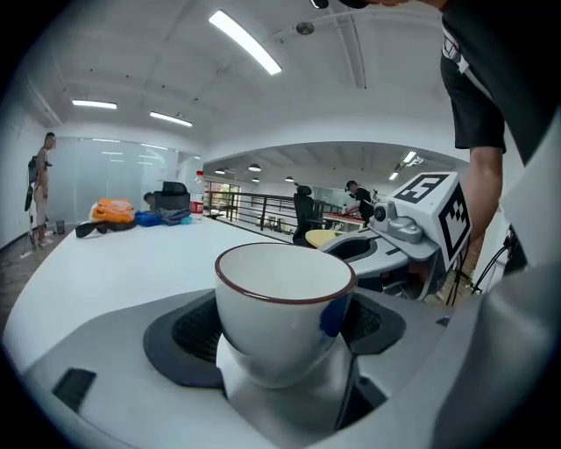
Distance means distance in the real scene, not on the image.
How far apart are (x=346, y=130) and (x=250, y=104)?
2798 mm

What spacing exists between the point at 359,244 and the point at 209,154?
211.41 inches

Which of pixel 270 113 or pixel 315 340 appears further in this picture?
pixel 270 113

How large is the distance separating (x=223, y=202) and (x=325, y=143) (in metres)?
3.64

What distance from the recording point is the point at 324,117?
2.09 m

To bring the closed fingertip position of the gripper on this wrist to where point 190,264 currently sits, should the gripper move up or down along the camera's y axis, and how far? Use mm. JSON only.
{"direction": "down", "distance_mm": 30}

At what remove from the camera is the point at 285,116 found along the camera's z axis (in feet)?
8.15

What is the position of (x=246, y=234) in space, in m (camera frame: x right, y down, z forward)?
(-0.130, 0.041, 0.476)

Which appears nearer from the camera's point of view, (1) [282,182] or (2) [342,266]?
(2) [342,266]

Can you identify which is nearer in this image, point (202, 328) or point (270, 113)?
point (202, 328)

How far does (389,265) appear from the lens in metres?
0.09

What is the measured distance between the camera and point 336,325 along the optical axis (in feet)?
0.22

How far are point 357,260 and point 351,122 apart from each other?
111.16 inches

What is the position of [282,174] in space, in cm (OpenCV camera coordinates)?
(2.4, -193.1, 497.4)

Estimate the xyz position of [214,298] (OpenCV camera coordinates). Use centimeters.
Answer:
(-4.6, 5.2, 7.8)

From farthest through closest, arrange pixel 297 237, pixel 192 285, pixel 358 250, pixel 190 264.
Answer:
pixel 297 237
pixel 190 264
pixel 192 285
pixel 358 250

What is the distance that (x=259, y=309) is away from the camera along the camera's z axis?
5.7cm

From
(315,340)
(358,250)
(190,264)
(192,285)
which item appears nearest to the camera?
(315,340)

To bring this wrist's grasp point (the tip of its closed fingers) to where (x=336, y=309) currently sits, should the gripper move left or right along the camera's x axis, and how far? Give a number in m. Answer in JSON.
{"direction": "right", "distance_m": 0.022}

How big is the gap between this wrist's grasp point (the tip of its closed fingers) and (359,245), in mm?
93

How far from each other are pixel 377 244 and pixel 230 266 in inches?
5.38

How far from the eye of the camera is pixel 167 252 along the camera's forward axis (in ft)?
0.82

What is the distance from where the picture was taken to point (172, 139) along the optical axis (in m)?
3.19

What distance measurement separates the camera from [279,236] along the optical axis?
2.96 meters

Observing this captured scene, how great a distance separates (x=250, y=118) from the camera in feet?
9.75

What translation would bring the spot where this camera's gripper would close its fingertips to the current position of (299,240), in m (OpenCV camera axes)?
(0.215, 0.170, 1.576)

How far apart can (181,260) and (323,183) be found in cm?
510.2
